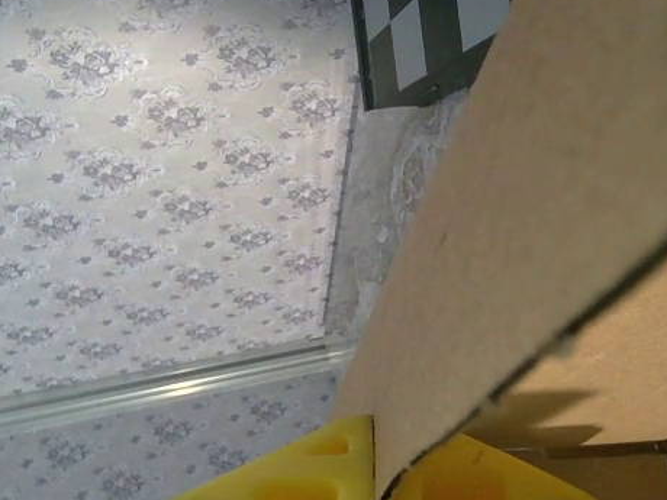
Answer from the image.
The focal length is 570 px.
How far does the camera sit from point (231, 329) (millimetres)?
792 mm
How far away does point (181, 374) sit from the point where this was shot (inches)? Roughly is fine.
32 in
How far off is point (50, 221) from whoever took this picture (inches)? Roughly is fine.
23 in
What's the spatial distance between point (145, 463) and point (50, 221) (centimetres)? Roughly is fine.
36 cm
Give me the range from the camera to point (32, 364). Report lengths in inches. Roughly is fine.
29 in
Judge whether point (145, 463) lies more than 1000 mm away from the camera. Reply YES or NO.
NO
